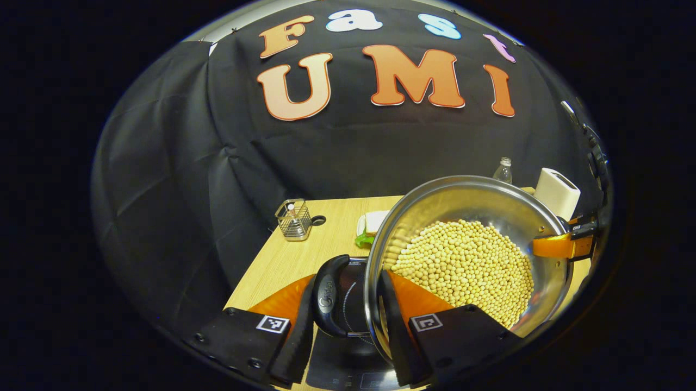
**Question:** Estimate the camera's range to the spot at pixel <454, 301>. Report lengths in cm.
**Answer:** around 12.1 cm

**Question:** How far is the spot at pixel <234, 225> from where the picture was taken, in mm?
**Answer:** around 644 mm

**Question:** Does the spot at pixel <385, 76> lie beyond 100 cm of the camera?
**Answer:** no

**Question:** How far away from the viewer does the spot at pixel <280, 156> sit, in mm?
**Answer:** around 657 mm

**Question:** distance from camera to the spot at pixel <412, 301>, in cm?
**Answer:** around 8.1 cm

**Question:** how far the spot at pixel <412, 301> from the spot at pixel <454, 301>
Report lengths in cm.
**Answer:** around 9.5 cm

